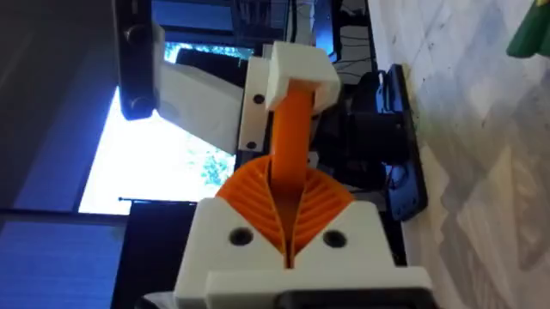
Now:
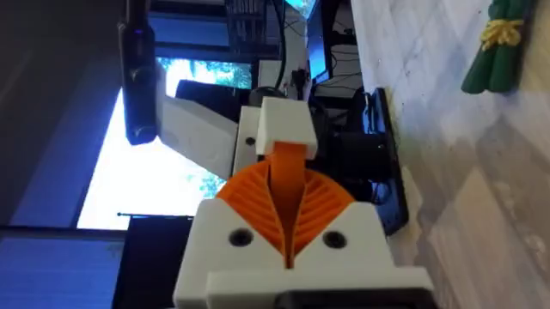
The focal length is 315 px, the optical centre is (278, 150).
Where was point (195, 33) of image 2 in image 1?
[197, 17]
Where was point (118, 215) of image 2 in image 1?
[119, 200]
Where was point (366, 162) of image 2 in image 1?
[382, 143]
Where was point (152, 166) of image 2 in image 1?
[153, 151]
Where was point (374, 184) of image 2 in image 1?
[388, 167]
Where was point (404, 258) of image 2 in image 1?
[423, 246]
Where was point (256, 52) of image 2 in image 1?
[260, 36]
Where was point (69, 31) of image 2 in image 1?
[68, 13]
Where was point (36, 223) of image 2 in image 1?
[37, 207]
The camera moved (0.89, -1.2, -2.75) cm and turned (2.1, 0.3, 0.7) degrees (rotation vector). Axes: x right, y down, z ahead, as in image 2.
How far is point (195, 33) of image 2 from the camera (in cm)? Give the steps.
Match in image 1: (197, 17)
Lens distortion: small
With the camera's turn undone = (197, 17) rotated by (-2.1, -0.3, -0.7) degrees = (195, 31)
Shift in y = 31 - 33 = -2 px, too small to triangulate
Depth ~ 309.3 cm
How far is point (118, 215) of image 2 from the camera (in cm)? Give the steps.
Match in image 1: (119, 200)
Lens distortion: small
With the camera's turn undone = (119, 200) rotated by (-2.1, -0.3, -0.7) degrees = (117, 214)
Shift in x = 117 - 118 = -1 px, too small to triangulate
Depth ~ 216.0 cm
